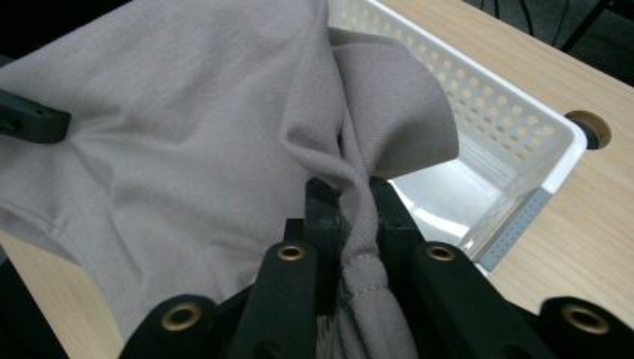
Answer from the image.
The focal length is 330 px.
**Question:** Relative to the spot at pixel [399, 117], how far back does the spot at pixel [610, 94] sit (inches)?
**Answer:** 10.5

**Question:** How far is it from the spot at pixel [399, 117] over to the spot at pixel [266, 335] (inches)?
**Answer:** 2.8

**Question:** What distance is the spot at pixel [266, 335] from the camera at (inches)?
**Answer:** 2.0

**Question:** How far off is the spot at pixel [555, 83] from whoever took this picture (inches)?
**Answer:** 14.8

